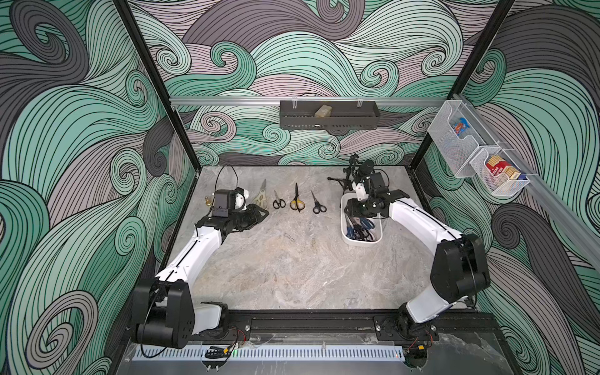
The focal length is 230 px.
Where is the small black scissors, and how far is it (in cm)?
(278, 203), 108.2 cm
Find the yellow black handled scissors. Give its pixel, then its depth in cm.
(297, 203), 107.3 cm
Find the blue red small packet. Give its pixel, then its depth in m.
(459, 127), 0.856 m
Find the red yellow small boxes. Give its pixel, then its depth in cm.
(497, 165), 67.5 cm
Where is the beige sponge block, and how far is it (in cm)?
(324, 111), 92.7 cm
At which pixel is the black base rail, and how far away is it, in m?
(453, 327), 0.762 m
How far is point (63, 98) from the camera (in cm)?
55.3
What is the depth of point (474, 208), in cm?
86.4
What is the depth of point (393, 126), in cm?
108.8
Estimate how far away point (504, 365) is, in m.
0.69
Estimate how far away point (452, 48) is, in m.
0.83
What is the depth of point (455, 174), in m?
0.82
